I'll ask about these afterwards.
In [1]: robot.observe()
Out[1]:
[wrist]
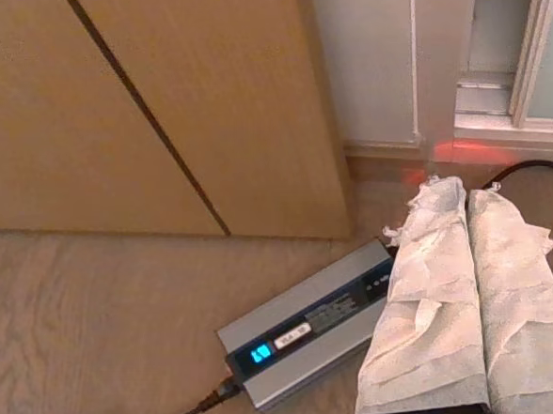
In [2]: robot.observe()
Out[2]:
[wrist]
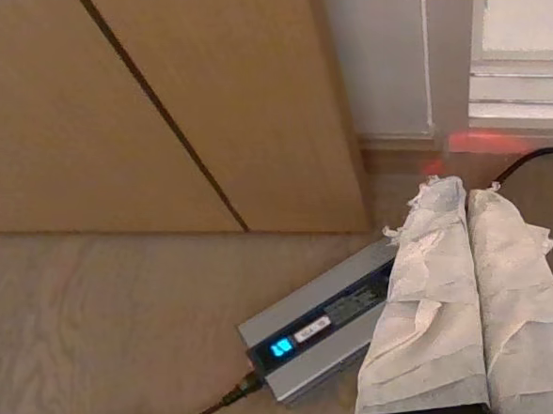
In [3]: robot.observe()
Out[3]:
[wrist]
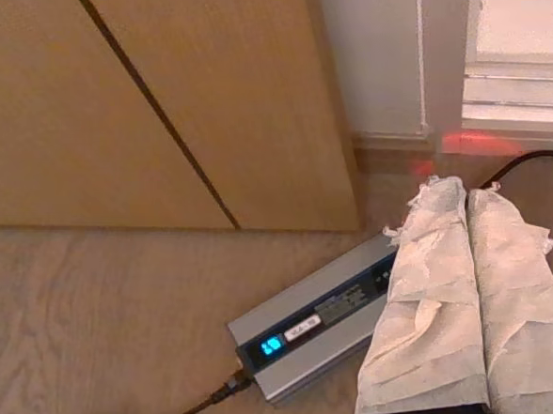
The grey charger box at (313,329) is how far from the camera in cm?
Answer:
69.8
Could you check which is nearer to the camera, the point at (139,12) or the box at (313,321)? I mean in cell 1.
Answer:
point at (139,12)
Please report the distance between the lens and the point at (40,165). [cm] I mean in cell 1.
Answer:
70.7
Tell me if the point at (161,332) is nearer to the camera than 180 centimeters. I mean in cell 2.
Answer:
yes
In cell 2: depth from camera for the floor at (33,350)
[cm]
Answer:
83.7
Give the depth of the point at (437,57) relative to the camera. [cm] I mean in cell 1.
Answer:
64.7
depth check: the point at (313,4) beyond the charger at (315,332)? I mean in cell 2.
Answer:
no
